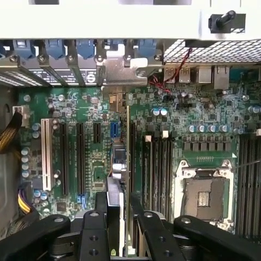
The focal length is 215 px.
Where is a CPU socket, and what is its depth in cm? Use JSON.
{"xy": [204, 193], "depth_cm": 27.1}
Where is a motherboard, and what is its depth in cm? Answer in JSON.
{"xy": [90, 136], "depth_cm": 26.4}
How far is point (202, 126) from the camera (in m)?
0.257
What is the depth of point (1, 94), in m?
0.231
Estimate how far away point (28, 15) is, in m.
0.106
